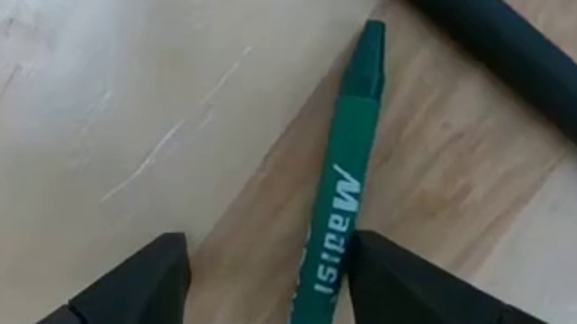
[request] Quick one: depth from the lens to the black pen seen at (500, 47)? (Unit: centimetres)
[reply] Approximately 9.4 cm.
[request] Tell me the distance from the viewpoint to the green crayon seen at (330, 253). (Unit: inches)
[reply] It's 3.7 in away.
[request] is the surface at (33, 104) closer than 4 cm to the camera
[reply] No.
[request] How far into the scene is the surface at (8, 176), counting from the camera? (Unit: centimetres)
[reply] The depth is 9.0 cm.
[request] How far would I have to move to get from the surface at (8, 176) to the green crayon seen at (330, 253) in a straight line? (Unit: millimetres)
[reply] It's about 54 mm.
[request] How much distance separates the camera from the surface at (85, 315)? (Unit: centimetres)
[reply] 6.9 cm, roughly.
